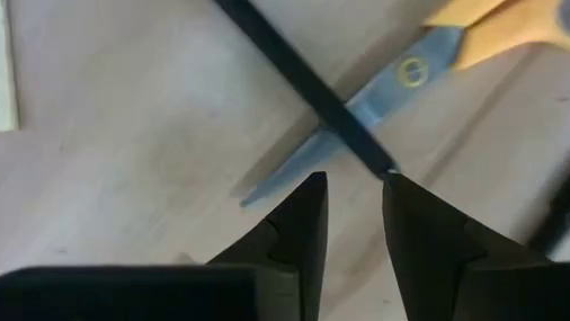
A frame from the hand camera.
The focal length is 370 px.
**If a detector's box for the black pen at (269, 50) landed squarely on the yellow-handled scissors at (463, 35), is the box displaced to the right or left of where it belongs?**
right

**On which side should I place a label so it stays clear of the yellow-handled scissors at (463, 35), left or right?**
left

